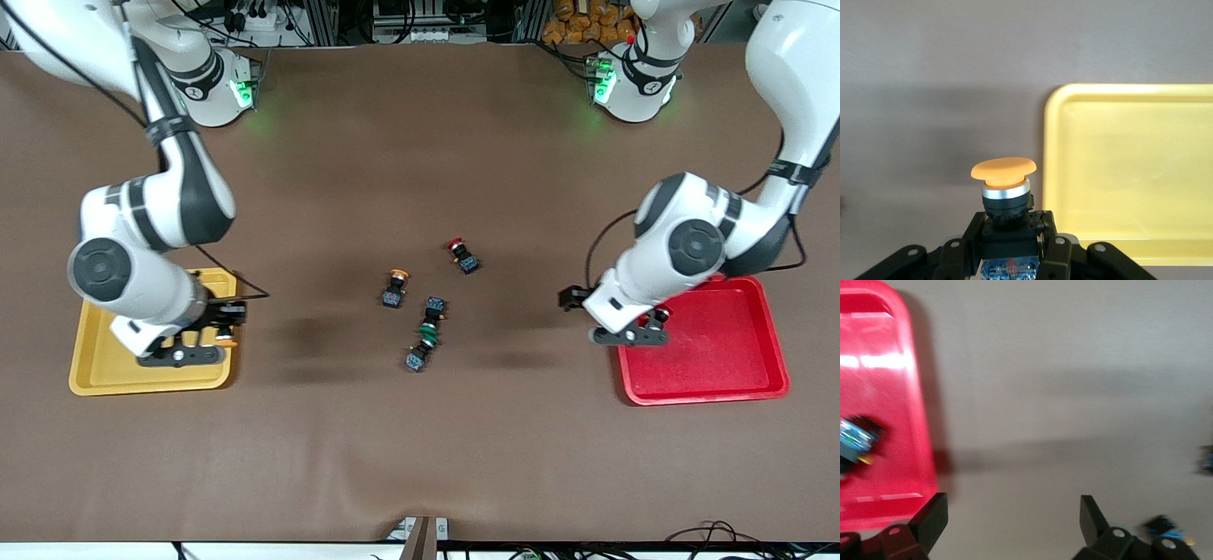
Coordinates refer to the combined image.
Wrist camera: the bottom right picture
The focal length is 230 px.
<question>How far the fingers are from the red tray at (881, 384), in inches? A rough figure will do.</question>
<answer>The fingertips are 8 inches from the red tray at (881, 384).</answer>
